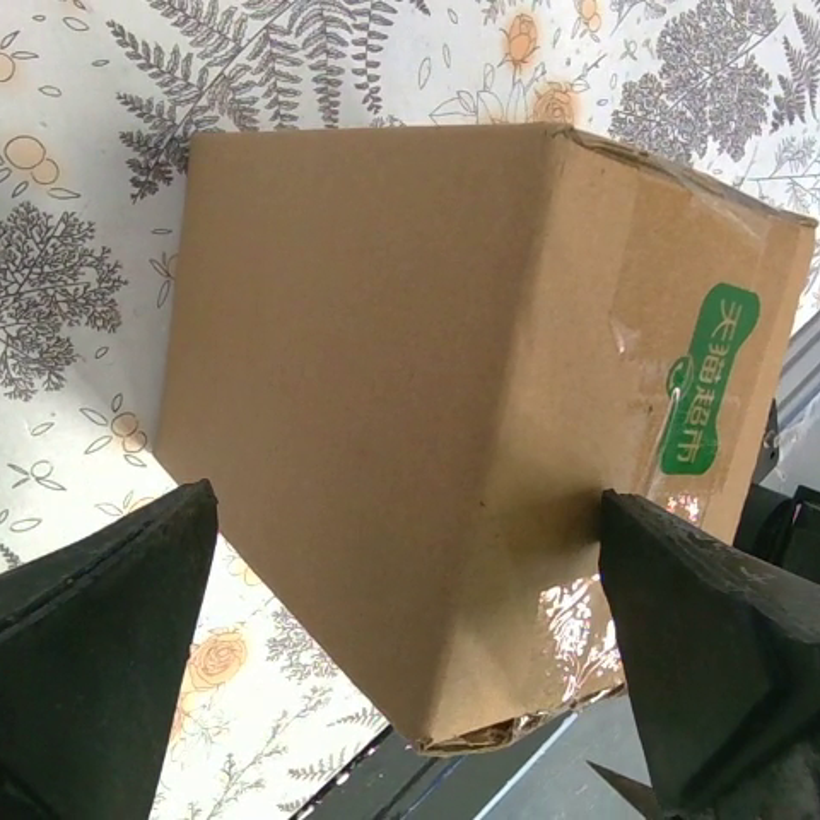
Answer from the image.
1. Does the box at (480, 298) measure more than 20 centimetres in width?
No
2. To get the green label over to the box at (480, 298), would it have to go right or left in the image?
Left
